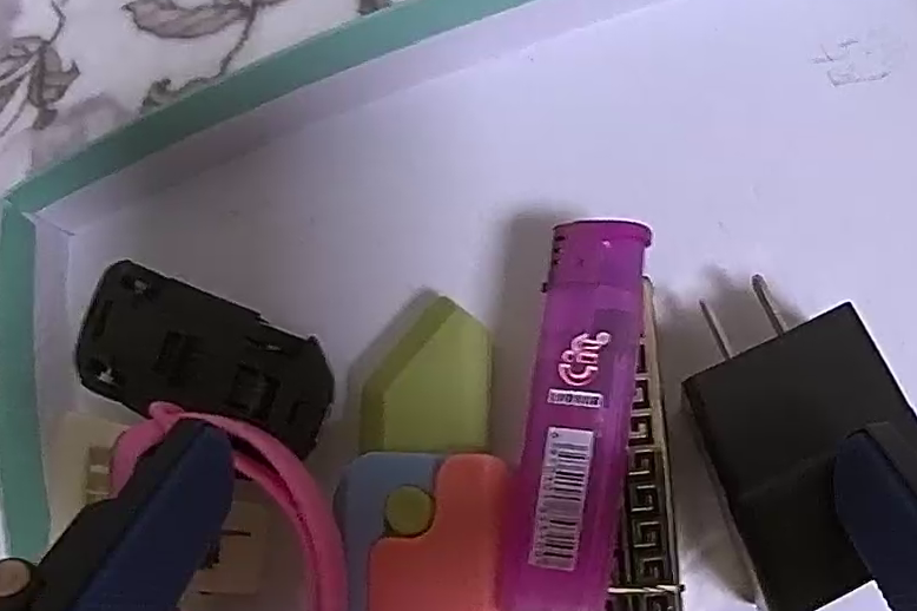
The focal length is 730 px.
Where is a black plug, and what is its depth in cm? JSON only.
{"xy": [798, 455], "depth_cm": 11.7}
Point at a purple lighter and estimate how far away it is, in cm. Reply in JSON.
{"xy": [586, 420], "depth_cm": 12.7}
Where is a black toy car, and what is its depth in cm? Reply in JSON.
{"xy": [203, 367], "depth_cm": 14.7}
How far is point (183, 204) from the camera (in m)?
0.19
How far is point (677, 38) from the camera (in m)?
0.18
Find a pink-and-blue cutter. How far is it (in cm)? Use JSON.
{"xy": [427, 609], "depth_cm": 12.4}
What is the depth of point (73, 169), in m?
0.18
